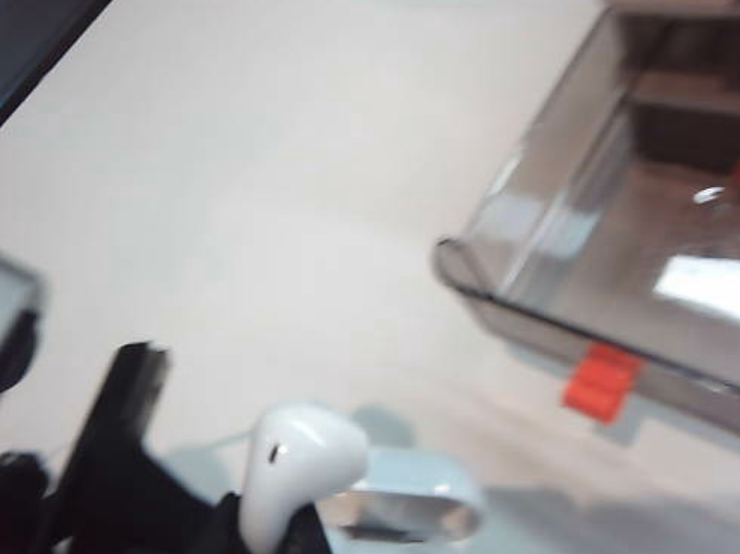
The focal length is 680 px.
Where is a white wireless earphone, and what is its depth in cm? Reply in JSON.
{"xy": [295, 470], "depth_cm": 9.0}
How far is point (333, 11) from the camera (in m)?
0.548
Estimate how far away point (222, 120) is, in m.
0.537
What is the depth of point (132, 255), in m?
0.494
